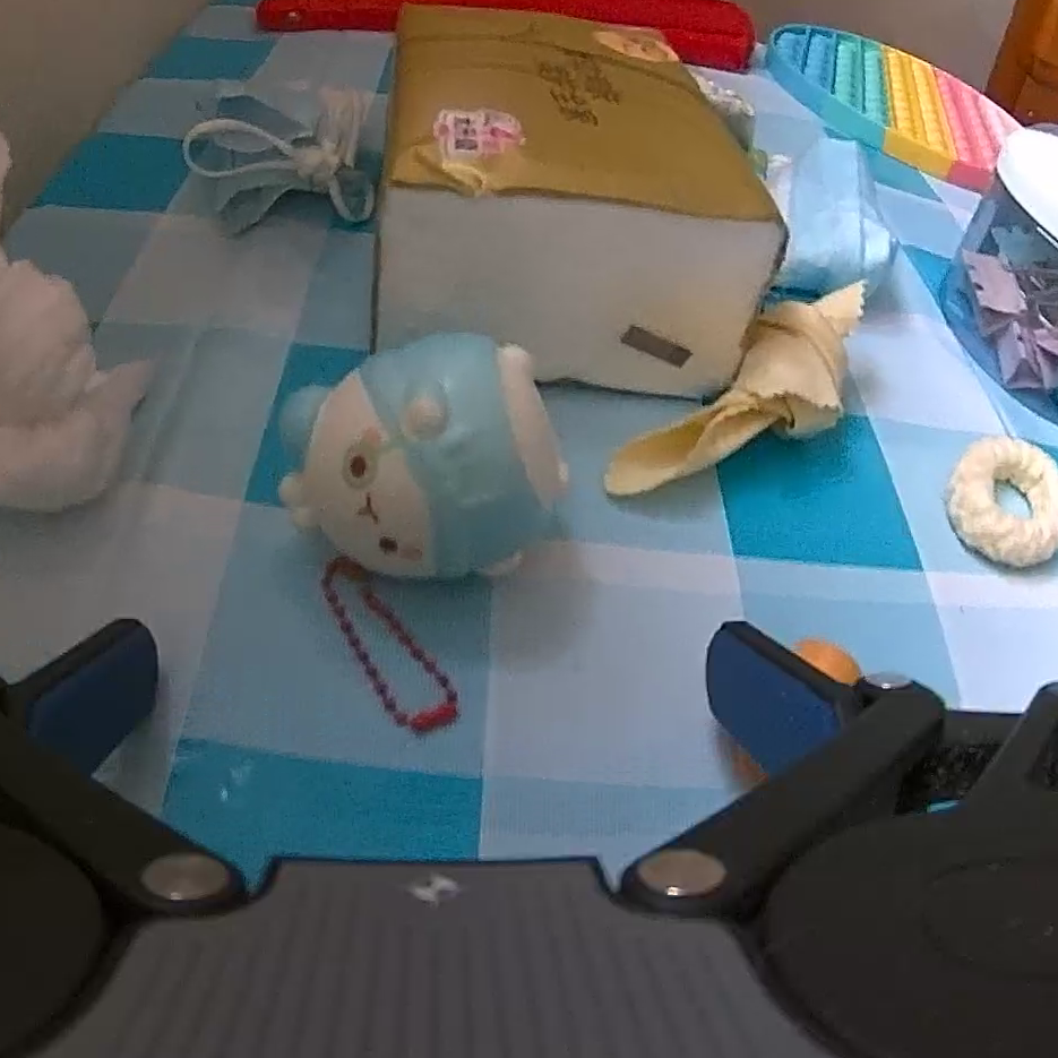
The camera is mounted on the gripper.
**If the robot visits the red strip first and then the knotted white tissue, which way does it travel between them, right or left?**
left

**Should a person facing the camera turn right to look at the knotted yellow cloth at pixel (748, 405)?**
no

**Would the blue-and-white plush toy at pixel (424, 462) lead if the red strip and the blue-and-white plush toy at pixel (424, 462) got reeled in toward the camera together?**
yes

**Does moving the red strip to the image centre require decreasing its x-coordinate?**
yes

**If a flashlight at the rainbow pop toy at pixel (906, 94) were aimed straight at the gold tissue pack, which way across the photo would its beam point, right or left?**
left

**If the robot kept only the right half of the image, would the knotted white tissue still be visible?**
no

